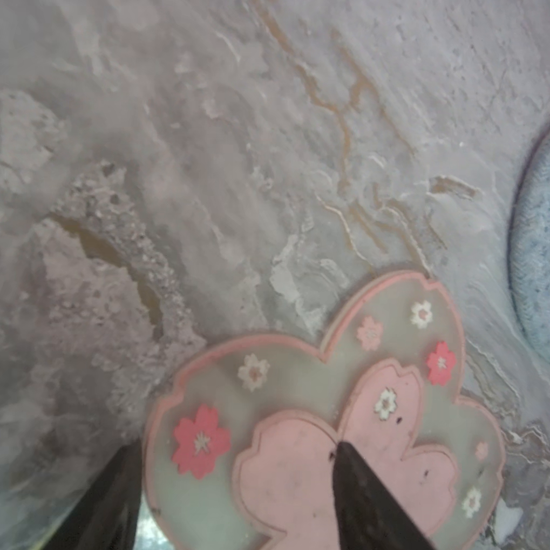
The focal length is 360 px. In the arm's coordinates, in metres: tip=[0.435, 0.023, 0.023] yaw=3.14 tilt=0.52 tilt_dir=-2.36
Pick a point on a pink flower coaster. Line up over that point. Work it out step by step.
Pink flower coaster: pixel (268, 399)
Going straight down, the gripper lands at: (218, 438)
Offset right in the image ≈ 0.016 m
Offset up in the image ≈ 0.008 m
Image right, in the arm's axes = (cos(yaw), sin(yaw)) = (cos(3.14), sin(3.14)) = (-1.000, 0.002)
Image up, in the arm's axes = (-sin(yaw), cos(yaw)) = (-0.002, -1.000)
Move = offset right * image right + offset up * image up = 0.016 * (-1.000, 0.002) + 0.008 * (-0.002, -1.000) = (-0.016, -0.008) m
Goal = tip + move = (0.435, 0.023) + (-0.016, -0.008) = (0.419, 0.015) m
Length of the move = sqrt((-0.016)^2 + (-0.008)^2) = 0.018 m
Lined up before moving (within 0.02 m)? 0.018 < 0.02, so yes
